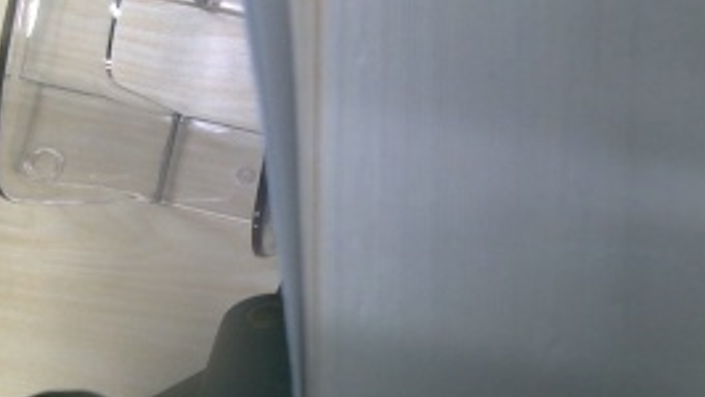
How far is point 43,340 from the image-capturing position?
11.84 inches

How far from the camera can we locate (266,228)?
0.948ft

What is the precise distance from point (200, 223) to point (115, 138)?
0.059m

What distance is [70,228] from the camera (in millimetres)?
299

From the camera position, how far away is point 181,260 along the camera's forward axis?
0.962 feet

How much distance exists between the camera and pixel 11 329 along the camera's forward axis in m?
0.302

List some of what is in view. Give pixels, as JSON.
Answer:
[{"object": "clear rack", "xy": [117, 70]}]

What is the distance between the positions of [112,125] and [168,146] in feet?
0.097

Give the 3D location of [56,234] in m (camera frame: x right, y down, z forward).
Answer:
(-0.144, 0.017, 0.300)

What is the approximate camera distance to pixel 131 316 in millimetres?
296

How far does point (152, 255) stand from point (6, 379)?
95 millimetres

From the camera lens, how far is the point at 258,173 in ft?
0.948

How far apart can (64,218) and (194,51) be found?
0.342 ft

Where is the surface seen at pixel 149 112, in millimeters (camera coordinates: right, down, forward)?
(-99, -43, 294)

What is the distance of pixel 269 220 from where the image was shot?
0.948 ft
